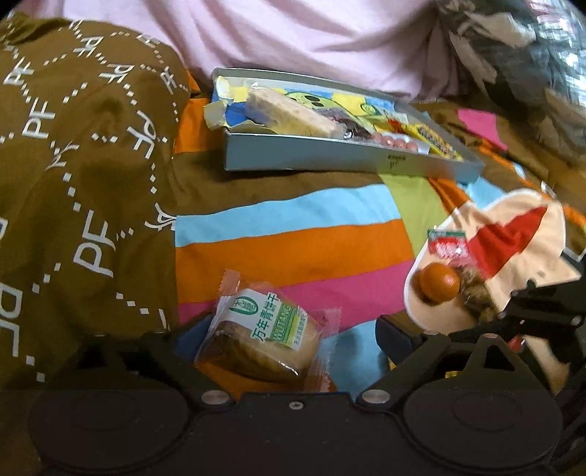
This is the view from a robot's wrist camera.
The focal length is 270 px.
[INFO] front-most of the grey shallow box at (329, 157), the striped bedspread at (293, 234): The striped bedspread
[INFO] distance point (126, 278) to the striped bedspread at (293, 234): 12 cm
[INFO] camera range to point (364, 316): 18 cm
